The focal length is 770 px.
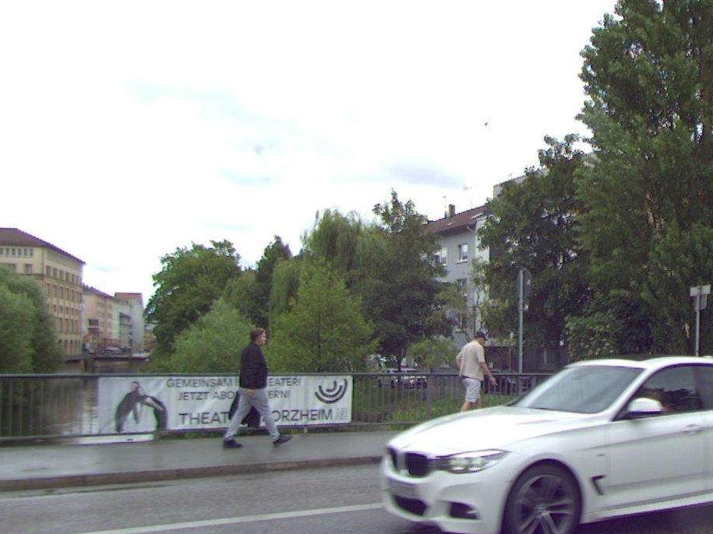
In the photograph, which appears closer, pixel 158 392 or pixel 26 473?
pixel 26 473

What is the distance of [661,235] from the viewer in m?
23.6

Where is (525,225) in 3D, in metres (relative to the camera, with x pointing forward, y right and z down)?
(31.25, 7.00, -1.69)

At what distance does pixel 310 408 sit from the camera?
43.2 ft

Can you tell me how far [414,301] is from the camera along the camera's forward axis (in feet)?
151

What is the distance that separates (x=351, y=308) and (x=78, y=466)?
95.3ft

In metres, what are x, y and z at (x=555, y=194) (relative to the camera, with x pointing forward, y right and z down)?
(32.00, 8.44, -3.02)

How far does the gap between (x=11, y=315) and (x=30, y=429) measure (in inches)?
2478

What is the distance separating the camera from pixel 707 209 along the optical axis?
23.3m

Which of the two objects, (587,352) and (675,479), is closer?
(675,479)

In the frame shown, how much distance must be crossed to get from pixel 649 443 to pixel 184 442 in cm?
765

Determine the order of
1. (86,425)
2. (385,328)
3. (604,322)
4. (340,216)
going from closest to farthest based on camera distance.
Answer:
(86,425) < (604,322) < (385,328) < (340,216)

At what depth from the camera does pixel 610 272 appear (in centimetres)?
2640

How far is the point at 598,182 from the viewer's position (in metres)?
24.9

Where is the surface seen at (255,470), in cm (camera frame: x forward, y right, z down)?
(999, -127, 251)

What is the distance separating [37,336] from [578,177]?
7195cm

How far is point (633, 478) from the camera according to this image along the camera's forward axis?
6040 millimetres

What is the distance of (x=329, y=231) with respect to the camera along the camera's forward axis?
180 ft

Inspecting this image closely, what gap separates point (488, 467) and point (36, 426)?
26.0 ft

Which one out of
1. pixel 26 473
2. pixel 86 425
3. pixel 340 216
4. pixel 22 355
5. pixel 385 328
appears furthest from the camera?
pixel 22 355

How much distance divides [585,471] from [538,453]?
1.30ft

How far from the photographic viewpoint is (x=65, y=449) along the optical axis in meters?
10.9

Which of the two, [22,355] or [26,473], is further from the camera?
[22,355]
